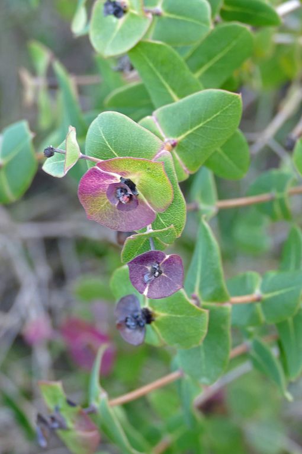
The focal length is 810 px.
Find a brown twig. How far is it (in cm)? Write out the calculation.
Position in the image: (175, 377)
Opposite edges: (110, 404), (276, 335)
Size in pixels = sqrt((276 - 110)^2 + (404 - 335)^2) = 180 px
Actual size: about 7.3 cm
Distance from the camera = focal length * actual size / size in pixels = 810 * 7.3 / 180 = 32.9 cm
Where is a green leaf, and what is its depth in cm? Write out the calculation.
Position in the image: (199, 124)
Opposite edges: (172, 151), (239, 95)
Size in pixels = sqrt((239 - 172)^2 + (151 - 95)^2) = 87 px
Actual size: about 2.9 cm
Distance from the camera = focal length * actual size / size in pixels = 810 * 2.9 / 87 = 27.0 cm
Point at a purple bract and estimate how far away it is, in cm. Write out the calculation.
Position in the image: (157, 274)
Opposite edges: (129, 270), (183, 276)
Size in pixels = sqrt((183 - 129)^2 + (276 - 270)^2) = 54 px
Actual size: about 1.7 cm
Distance from the camera = focal length * actual size / size in pixels = 810 * 1.7 / 54 = 25.5 cm
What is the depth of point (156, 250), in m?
0.249
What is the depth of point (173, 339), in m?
0.289
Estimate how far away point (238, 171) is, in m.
0.318
